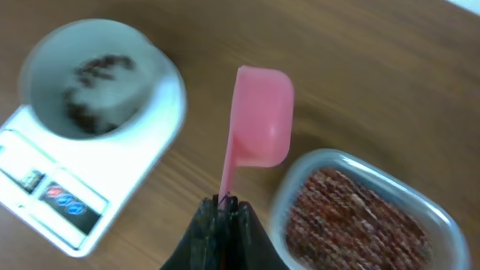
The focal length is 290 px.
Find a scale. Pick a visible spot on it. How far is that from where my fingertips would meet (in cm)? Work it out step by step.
Where the fingertips would meet: pixel (230, 215), depth ≈ 9.5 cm
Scale: pixel (65, 175), depth ≈ 29.6 cm
Forward = object depth - fingertip depth = 29.6 - 9.5 = 20.1 cm
Right of the fingertips ≈ -17.1 cm
Down from the fingertips ≈ 3.3 cm
Straight-line distance = √(forward² + right² + down²) = √(20.1² + (-17.1)² + 3.3²) = 26.6 cm
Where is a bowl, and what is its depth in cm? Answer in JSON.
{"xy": [449, 247], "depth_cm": 24.6}
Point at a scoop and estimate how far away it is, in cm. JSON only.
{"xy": [257, 142], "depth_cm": 11.2}
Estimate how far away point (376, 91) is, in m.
0.366
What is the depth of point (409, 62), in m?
0.382
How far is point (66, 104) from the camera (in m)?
0.292
